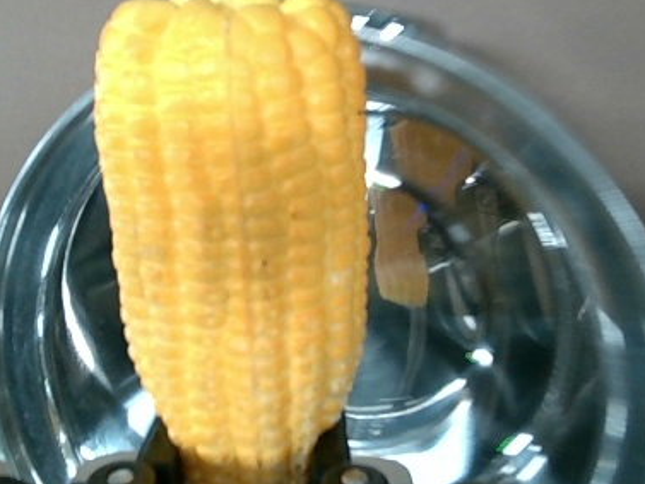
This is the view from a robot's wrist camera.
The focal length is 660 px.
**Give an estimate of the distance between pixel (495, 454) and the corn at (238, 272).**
About 0.185 m.

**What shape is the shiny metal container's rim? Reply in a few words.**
Round, like a circle

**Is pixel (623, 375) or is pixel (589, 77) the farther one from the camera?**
Farther: pixel (589, 77)

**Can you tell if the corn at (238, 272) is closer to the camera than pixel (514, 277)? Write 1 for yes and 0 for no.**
1

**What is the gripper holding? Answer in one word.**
Corn

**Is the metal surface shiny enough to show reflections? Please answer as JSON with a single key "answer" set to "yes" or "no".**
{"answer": "yes"}

